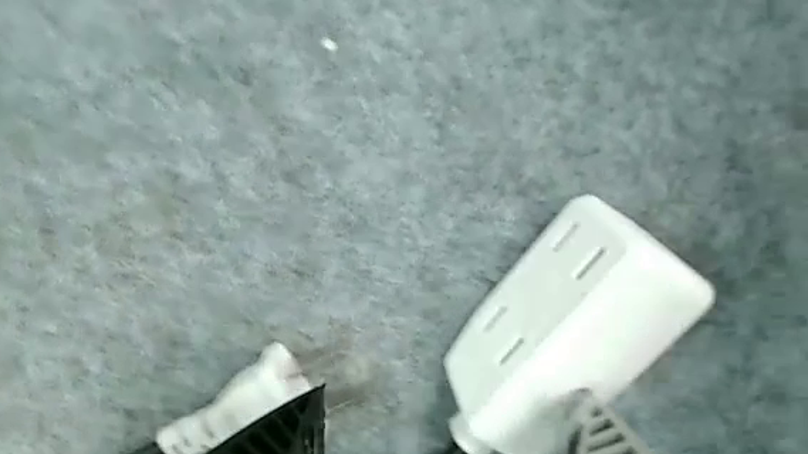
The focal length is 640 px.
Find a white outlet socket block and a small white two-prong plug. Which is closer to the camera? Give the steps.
White outlet socket block: pixel (580, 329), depth ≈ 11.5 cm
Small white two-prong plug: pixel (240, 402), depth ≈ 14.7 cm
Compare the depths: 11.5 < 14.7
Closer: white outlet socket block
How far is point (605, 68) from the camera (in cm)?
12.3
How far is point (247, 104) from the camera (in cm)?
12.8
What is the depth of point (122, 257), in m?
0.141
